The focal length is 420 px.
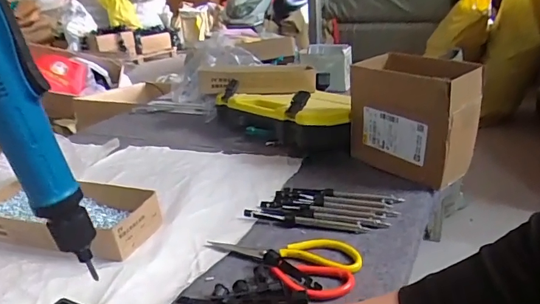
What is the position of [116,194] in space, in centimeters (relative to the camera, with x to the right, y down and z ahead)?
(-25.8, 7.1, 70.3)

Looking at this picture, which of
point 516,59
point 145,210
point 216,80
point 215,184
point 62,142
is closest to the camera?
point 145,210

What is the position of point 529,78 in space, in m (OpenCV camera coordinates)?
(1.507, -0.429, 2.431)

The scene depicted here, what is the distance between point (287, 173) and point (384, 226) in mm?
237

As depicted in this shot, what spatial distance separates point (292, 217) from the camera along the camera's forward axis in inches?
25.23

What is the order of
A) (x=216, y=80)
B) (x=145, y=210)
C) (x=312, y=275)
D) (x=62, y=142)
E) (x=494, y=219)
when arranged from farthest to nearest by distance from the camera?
(x=494, y=219) > (x=216, y=80) > (x=62, y=142) > (x=145, y=210) > (x=312, y=275)

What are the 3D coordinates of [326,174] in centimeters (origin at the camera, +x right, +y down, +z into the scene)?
(10.4, 4.2, 77.4)

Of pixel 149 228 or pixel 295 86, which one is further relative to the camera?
pixel 295 86

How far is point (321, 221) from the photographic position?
622 millimetres

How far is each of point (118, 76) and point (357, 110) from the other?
2026mm

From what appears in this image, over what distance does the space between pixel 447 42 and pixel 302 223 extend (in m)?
2.09

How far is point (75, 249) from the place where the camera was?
29.8cm

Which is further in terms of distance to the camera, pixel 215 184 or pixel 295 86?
pixel 295 86

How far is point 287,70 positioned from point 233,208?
0.51m

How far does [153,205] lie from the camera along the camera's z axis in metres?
0.64

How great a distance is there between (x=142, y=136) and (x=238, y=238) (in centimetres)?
56.9

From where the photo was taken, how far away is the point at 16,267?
0.60 m

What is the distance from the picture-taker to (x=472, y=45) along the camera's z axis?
230.8cm

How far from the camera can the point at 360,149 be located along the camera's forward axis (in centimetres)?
81.5

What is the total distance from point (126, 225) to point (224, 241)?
0.462 ft

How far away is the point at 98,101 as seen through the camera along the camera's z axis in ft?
5.29

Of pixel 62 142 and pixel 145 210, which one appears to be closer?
pixel 145 210

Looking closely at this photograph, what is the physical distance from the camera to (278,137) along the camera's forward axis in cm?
93.0
